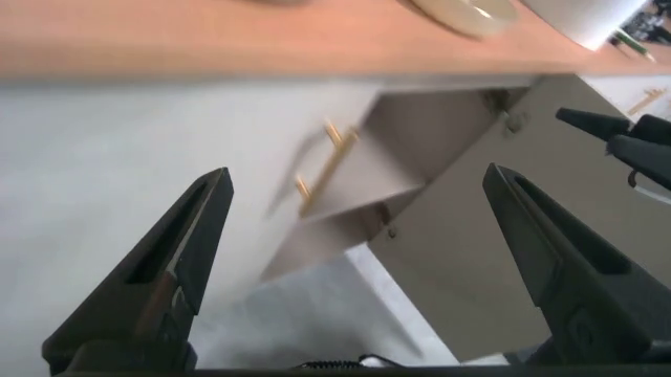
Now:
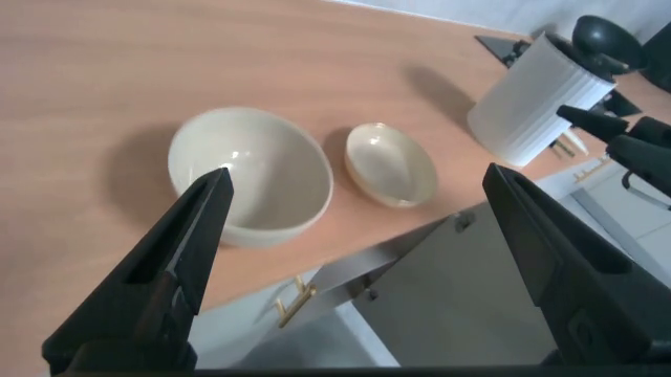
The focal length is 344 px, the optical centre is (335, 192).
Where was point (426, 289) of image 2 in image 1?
[454, 220]
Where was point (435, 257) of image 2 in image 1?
[469, 179]
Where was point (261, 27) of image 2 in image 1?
out of view
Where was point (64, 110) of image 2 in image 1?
out of view
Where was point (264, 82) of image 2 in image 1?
out of view
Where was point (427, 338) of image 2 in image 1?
[452, 278]
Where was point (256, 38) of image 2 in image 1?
out of view
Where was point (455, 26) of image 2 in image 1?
out of view
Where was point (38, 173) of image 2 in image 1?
out of view
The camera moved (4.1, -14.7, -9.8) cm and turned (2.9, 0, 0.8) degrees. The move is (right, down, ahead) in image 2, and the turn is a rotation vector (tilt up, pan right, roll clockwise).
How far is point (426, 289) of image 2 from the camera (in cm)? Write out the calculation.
Same point in image 1: (454, 220)
Lens distortion: small
With the camera's turn undone = (454, 220) rotated by (-2.9, 0, -0.8) degrees = (455, 236)
Shift in y = 236 − 289 = -53 px
Pixels from centre = 236 − 192 = 44 px
Depth = (focal length × move down − pixels from centre × move ahead) / shift = (344 × (-14.7) − 44 × (-9.8)) / (-53) = (-5056.8 − (-431.2)) / (-53) = -4625.6 / (-53) = 87.3 cm
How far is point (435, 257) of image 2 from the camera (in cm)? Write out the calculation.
Same point in image 1: (469, 179)
Lens distortion: small
With the camera's turn undone = (469, 179) rotated by (-2.9, 0, -0.8) degrees = (469, 195)
Shift in y = 195 − 257 = -62 px
Pixels from centre = 195 − 192 = 3 px
Depth = (focal length × move down − pixels from centre × move ahead) / shift = (344 × (-14.7) − 3 × (-9.8)) / (-62) = (-5056.8 − (-29.4)) / (-62) = -5027.4 / (-62) = 81.1 cm
